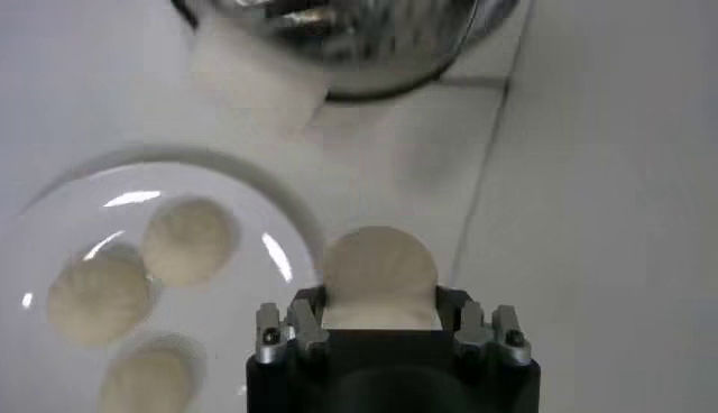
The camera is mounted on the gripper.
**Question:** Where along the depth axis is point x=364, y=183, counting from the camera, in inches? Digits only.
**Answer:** 19.3

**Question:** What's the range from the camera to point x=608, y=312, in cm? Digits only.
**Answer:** 61.2

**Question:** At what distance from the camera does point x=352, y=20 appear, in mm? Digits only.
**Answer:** 336

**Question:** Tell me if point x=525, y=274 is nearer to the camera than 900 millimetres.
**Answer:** yes

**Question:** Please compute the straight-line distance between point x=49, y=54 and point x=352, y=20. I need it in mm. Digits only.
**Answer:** 319

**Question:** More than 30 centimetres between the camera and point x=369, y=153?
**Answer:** yes

